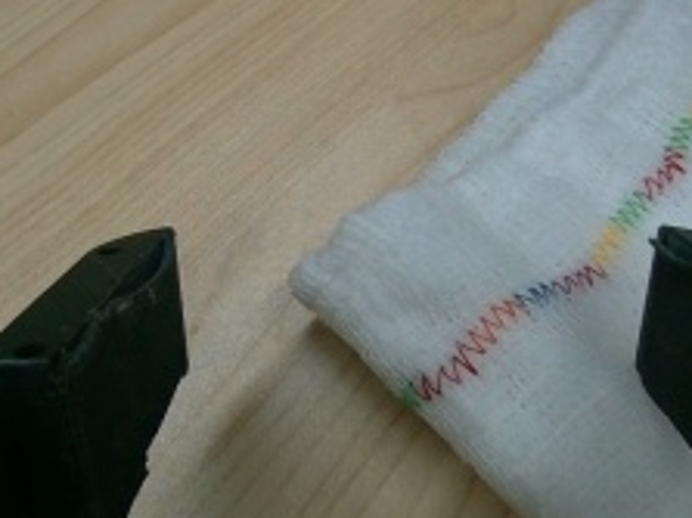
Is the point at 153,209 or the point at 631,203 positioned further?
the point at 153,209

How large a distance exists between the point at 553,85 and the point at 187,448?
0.10 meters

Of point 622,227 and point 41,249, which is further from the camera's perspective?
point 41,249

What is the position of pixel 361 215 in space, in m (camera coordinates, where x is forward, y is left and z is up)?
(0.100, -0.002, 0.006)

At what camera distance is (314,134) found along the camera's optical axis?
0.14 metres

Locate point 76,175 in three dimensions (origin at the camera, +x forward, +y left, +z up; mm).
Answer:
(141, 55, 17)

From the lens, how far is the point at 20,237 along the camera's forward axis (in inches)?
5.31

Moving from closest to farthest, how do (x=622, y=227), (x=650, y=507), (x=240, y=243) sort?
(x=650, y=507) < (x=622, y=227) < (x=240, y=243)

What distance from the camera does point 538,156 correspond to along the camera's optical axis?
0.12 metres

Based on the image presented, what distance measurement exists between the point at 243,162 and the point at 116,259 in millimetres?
56

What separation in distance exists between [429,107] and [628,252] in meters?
0.06

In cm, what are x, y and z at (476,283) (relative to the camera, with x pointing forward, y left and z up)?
(9.6, -1.9, -0.4)

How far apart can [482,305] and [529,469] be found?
0.02 metres

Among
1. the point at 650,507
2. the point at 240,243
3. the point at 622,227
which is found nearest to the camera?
the point at 650,507

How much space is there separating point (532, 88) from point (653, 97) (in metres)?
0.03

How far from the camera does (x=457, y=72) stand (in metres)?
0.15

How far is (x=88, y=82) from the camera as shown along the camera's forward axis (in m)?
0.15

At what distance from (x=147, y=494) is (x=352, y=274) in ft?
0.17

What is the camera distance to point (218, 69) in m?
0.15

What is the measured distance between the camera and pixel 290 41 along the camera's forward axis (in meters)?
0.16

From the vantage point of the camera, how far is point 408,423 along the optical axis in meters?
0.12

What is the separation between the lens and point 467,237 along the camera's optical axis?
0.10 m
